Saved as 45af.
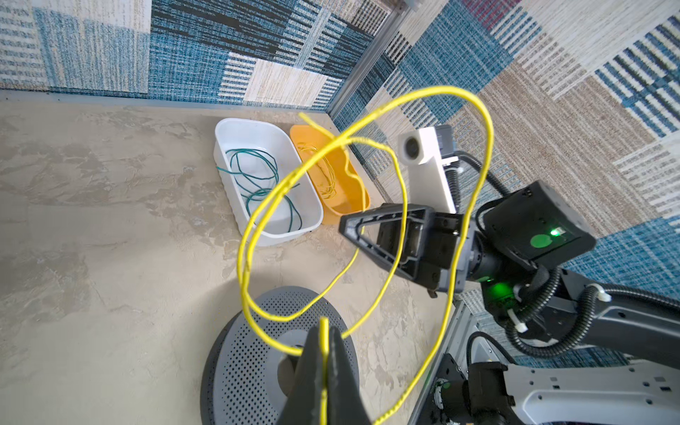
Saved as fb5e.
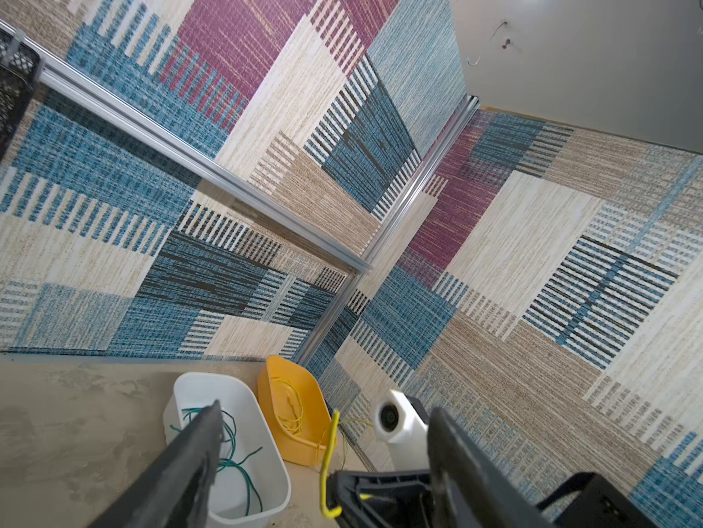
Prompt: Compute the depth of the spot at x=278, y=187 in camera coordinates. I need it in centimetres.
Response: 61.4

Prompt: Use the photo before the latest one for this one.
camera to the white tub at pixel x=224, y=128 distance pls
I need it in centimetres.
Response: 45.5

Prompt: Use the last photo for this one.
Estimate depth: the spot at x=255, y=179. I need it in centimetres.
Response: 57.1

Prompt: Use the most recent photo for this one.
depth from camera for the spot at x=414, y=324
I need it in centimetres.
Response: 84.7

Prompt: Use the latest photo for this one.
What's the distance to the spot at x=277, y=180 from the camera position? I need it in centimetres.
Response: 60.3

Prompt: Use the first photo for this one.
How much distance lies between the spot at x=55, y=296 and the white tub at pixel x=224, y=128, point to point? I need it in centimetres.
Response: 31.9

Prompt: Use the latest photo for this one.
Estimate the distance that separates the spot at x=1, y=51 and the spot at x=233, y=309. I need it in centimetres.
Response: 54.6

